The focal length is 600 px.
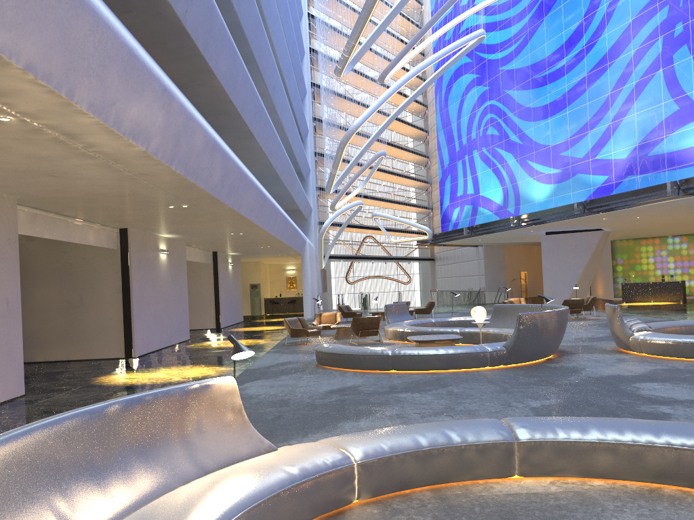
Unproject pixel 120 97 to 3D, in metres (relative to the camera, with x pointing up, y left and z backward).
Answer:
(1.95, 2.41, -6.37)

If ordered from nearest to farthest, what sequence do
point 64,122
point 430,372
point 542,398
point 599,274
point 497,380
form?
point 64,122
point 542,398
point 497,380
point 430,372
point 599,274

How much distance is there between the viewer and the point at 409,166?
56899 mm

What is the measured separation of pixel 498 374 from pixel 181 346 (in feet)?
37.5

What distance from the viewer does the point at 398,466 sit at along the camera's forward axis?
456 cm

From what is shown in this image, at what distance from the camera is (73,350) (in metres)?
15.8

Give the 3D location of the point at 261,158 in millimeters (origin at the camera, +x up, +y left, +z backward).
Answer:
(4738, 3307, -23358)

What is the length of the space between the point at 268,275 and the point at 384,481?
39057 mm

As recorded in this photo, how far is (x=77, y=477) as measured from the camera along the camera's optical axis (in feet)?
10.8

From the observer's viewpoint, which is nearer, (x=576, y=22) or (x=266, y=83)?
(x=266, y=83)

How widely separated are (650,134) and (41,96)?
23.8 metres

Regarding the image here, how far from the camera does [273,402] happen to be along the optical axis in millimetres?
8673

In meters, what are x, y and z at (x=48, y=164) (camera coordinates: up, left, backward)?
(1.56, 3.99, -8.03)

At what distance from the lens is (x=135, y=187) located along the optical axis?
1011 centimetres

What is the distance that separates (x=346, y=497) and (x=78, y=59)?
4.41 m

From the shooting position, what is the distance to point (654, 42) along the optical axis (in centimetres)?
2331

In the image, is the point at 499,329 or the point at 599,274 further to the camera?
the point at 599,274

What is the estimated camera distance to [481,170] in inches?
1424

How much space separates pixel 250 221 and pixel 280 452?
11823 millimetres

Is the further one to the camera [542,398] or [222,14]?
[222,14]

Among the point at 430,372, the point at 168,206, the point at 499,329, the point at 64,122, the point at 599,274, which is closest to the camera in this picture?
the point at 64,122

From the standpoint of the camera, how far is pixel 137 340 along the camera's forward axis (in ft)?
52.7

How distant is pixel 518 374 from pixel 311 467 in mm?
6744
